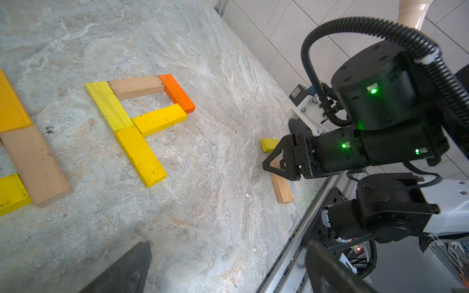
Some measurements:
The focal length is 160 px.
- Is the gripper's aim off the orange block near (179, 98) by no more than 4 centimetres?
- no
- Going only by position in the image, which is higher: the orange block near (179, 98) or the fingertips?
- The orange block near (179, 98) is higher in the image.
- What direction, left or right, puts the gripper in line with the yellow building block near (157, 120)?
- The answer is left.
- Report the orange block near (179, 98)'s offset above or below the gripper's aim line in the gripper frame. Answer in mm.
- Move 34 millimetres up.
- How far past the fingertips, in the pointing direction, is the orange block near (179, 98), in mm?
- I'd say 267 millimetres.
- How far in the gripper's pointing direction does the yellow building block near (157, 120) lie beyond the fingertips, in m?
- 0.205 metres.
